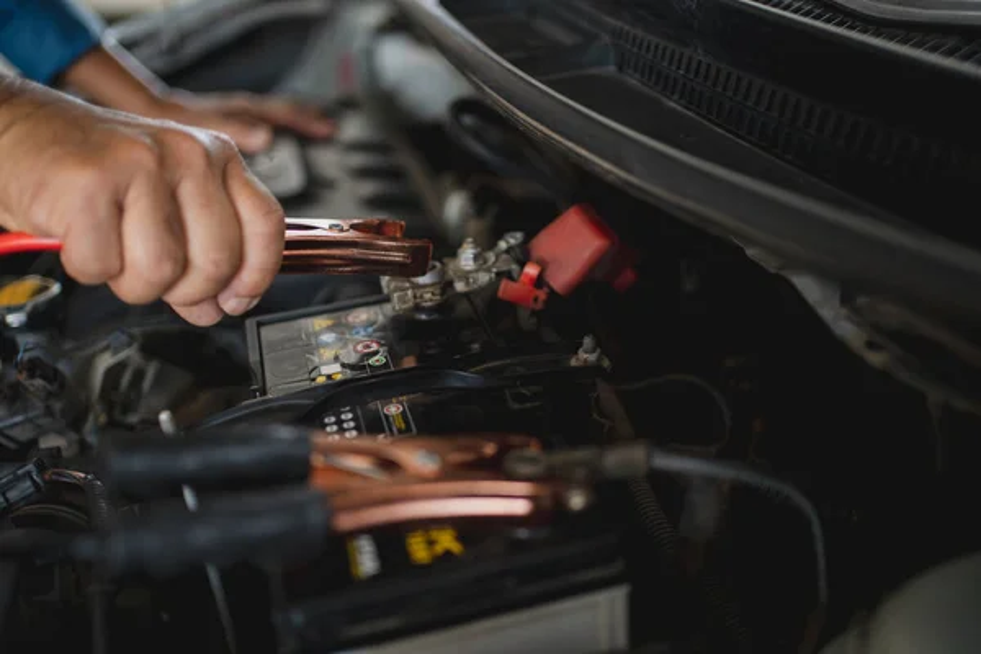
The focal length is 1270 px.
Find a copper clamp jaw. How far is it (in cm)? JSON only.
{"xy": [432, 481], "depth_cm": 40.4}
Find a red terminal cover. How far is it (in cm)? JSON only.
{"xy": [581, 252], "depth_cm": 53.5}
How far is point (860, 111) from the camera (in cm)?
45.4
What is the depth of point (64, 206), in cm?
43.0
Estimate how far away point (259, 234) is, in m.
0.45
